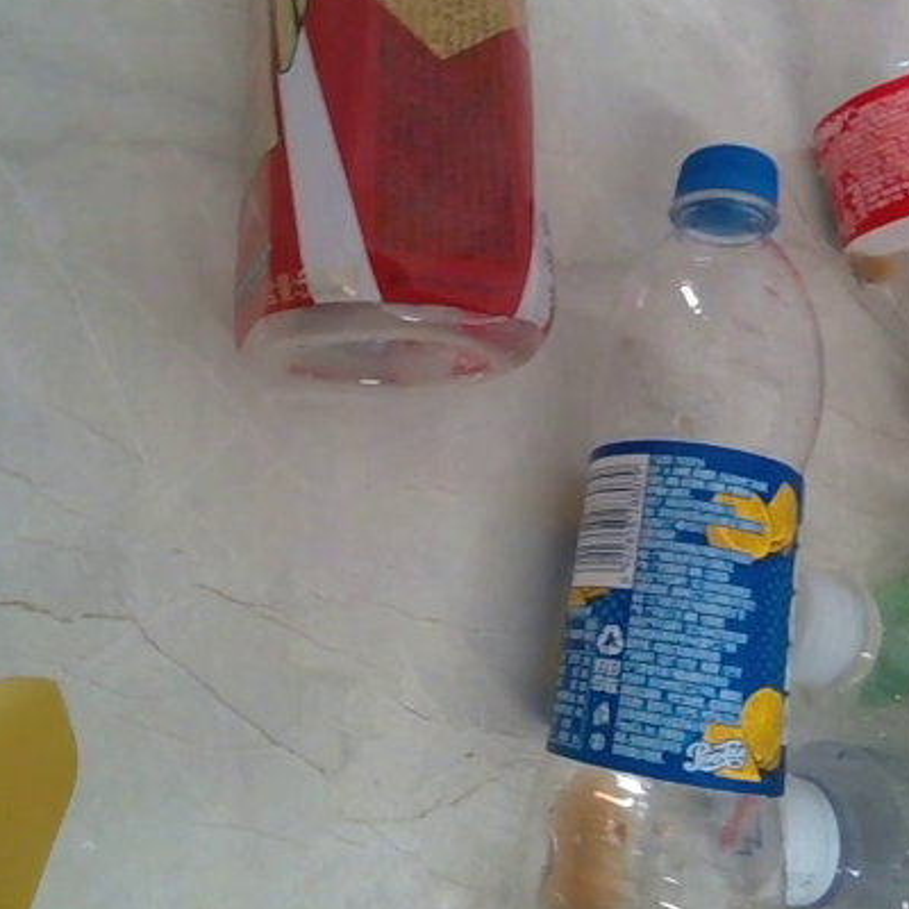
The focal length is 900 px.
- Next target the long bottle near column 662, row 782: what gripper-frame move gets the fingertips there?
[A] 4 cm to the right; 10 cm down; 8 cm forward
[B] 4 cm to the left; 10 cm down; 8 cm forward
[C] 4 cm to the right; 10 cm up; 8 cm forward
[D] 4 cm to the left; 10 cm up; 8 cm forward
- [A] 4 cm to the right; 10 cm down; 8 cm forward
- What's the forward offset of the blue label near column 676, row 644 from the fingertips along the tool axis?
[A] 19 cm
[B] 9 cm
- [B] 9 cm
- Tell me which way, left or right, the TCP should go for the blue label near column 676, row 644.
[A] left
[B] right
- [B] right
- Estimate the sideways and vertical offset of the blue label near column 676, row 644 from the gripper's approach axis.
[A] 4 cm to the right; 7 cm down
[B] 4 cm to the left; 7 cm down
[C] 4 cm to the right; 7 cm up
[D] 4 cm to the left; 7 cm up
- [A] 4 cm to the right; 7 cm down
